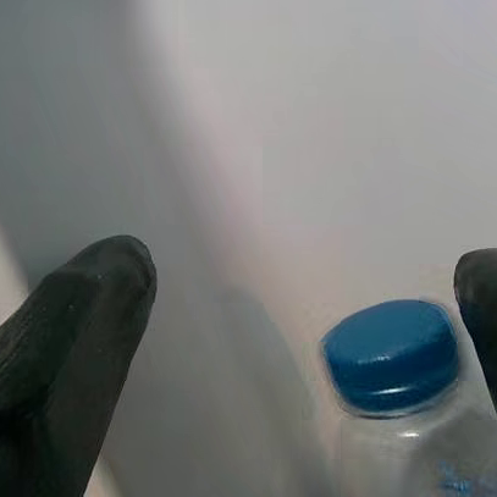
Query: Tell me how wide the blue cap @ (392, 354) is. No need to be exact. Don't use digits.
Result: one inch
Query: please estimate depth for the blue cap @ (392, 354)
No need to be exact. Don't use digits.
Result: four inches
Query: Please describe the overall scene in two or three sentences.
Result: A clear bottle with a blue cap stands at the lower right of the view, close to one of two dark gripper fingers. The other finger extends in from the left side. Behind them is a plain, pale grey surface with soft shadows across it.
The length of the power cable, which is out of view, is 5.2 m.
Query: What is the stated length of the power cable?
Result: 5.2 m
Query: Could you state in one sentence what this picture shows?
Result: The picture shows a transparent bottle with a blue cap and two dark gripper fingers against a plain, pale background.
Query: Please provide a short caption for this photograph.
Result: Bottle with blue cap between gripper fingers
